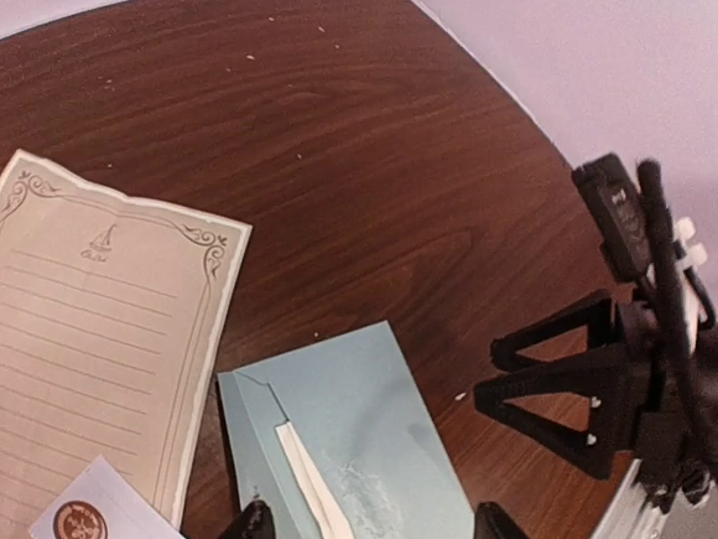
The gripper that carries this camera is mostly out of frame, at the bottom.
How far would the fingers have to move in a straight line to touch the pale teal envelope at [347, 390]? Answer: roughly 16.8 cm
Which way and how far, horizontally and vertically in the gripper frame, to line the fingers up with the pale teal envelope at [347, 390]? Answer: 1.7 cm left, 6.8 cm down
